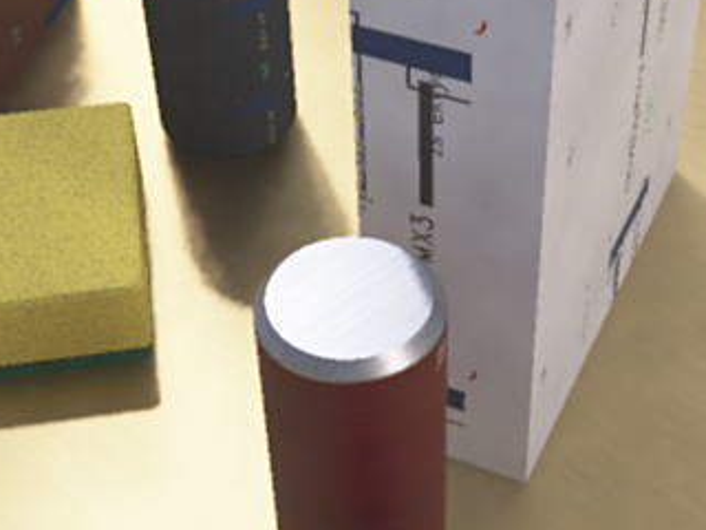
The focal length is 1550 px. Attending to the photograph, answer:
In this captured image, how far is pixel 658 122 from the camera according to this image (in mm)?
579

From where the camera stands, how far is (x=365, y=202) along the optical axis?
477 millimetres

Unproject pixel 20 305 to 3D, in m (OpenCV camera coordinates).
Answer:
(-0.118, 0.014, 0.554)

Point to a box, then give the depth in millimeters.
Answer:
(539,16), 400 millimeters

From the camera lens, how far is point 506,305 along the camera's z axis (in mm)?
480

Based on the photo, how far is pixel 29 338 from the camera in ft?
1.85

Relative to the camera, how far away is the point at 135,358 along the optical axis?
581 mm

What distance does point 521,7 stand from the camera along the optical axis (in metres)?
0.40

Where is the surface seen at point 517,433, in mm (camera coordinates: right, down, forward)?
(55, 56, 520)

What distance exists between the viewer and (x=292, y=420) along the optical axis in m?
0.42

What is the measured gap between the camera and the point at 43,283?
559mm

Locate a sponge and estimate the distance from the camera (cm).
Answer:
(47, 244), 57.3 cm
